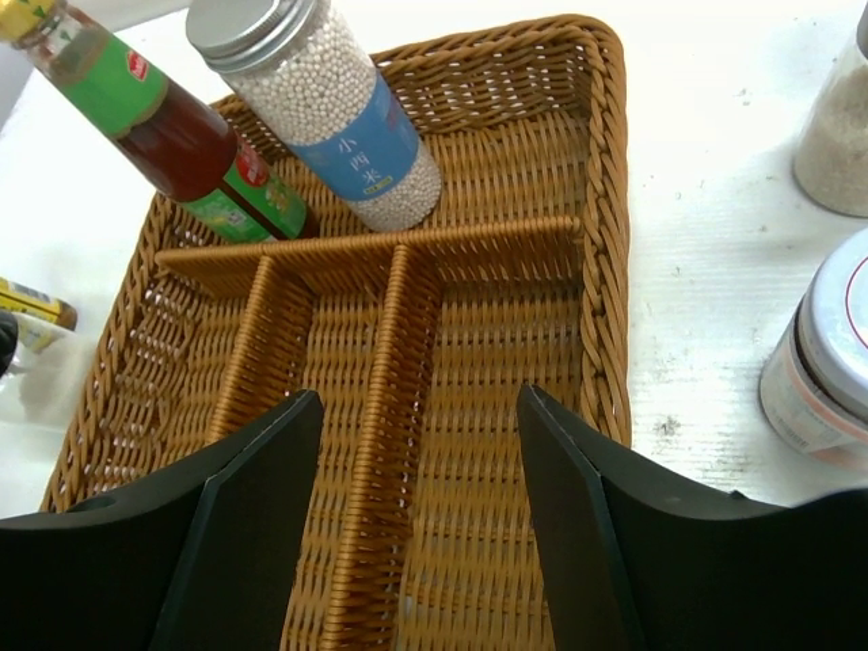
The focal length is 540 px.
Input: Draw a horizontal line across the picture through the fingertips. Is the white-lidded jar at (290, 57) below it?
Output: no
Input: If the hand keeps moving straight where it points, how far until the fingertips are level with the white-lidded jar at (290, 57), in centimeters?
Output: about 14.0 centimeters
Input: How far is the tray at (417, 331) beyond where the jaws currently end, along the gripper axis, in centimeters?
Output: about 9.1 centimeters
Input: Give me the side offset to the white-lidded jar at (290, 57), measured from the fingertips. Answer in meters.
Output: 0.053 meters to the left
